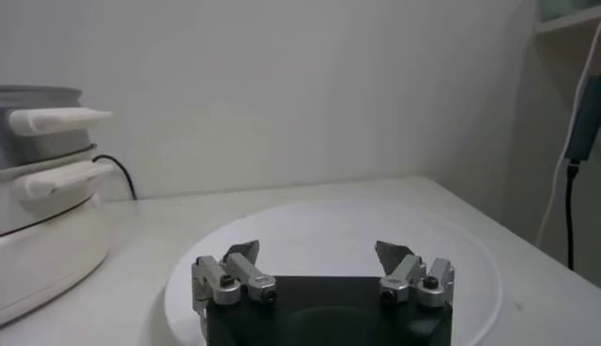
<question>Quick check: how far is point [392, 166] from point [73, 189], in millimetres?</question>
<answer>Just about 564 mm.</answer>
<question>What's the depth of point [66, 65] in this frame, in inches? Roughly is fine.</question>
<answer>It's roughly 24 in from the lens.</answer>
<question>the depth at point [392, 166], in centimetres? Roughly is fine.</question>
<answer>Point [392, 166] sits about 68 cm away.</answer>
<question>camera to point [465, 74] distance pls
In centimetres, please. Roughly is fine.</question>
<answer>Roughly 63 cm.</answer>
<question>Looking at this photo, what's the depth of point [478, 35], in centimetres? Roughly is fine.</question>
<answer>Its depth is about 61 cm.</answer>
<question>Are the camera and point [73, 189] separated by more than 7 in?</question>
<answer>Yes.</answer>
